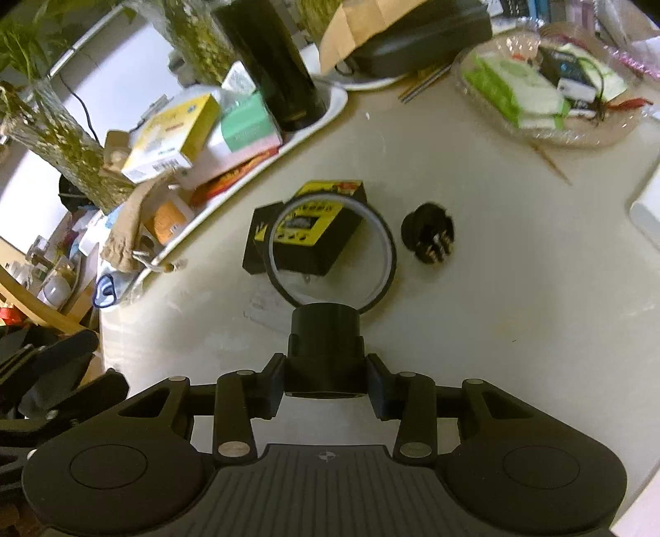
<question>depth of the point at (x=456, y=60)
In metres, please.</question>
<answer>Looks like 0.268 metres.</answer>
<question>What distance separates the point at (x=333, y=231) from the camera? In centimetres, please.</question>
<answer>Somewhere near 20.4 centimetres.</answer>
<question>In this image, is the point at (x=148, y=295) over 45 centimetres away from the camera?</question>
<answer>No</answer>
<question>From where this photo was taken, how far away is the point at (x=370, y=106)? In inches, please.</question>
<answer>Estimated at 12.8 inches.</answer>
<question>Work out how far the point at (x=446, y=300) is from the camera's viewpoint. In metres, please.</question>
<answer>About 0.194 metres.</answer>
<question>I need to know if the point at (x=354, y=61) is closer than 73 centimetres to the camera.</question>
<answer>Yes</answer>
